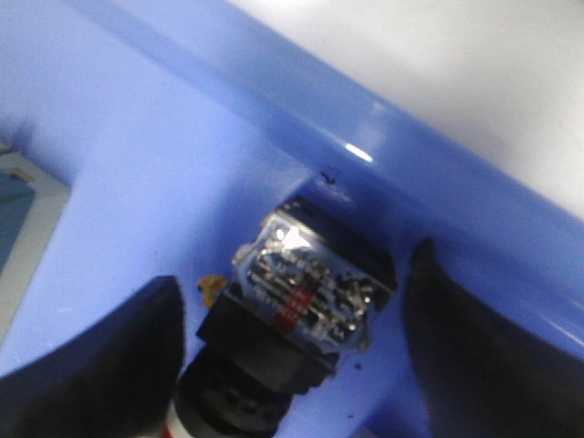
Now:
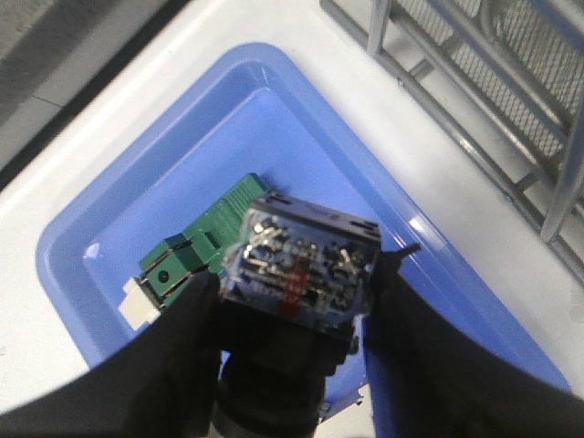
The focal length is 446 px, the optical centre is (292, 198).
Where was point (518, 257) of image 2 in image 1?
out of view
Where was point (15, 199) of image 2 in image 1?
out of view
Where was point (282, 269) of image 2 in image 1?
moved
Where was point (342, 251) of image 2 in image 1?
moved
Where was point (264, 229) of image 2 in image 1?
moved
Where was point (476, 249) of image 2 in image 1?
[483, 109]
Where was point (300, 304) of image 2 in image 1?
moved
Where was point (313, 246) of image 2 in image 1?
moved
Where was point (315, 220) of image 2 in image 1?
moved
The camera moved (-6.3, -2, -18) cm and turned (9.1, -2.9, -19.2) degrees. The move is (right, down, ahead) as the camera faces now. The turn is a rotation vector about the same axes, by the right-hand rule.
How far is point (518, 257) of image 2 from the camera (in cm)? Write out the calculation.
Same point in image 1: out of view, so can't triangulate
Depth: about 29.1 cm
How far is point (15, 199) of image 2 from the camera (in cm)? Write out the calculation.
Same point in image 1: out of view, so can't triangulate
Depth: about 39.9 cm
